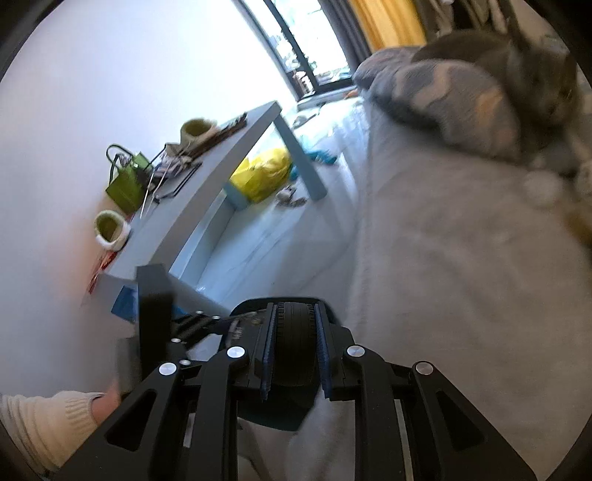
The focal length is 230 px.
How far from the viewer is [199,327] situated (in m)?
0.229

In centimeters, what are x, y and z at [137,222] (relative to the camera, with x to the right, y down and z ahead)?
(-45.7, -7.8, 54.3)

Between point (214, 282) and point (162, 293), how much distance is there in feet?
2.865

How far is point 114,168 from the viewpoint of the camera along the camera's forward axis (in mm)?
587

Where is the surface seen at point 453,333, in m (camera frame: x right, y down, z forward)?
(0.097, 0.052, 0.107)

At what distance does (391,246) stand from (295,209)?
33.38 inches

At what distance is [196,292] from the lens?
450mm

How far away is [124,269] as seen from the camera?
0.395 m

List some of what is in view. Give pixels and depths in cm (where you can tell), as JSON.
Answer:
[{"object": "small black rubber tyre", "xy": [295, 352], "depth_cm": 9.8}, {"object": "cream sleeve", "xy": [48, 418]}, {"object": "pale blue low table", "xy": [222, 167], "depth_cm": 47.9}]

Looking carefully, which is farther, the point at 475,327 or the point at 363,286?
the point at 363,286

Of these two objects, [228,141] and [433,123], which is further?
[228,141]

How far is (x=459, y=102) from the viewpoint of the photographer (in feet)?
0.472

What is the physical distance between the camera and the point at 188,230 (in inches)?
16.09

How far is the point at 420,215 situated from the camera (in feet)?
0.577

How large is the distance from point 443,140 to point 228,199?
1.125 m

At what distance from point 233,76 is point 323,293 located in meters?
1.543

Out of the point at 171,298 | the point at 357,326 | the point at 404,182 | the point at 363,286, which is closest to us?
the point at 171,298

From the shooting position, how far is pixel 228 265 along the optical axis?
0.982 m
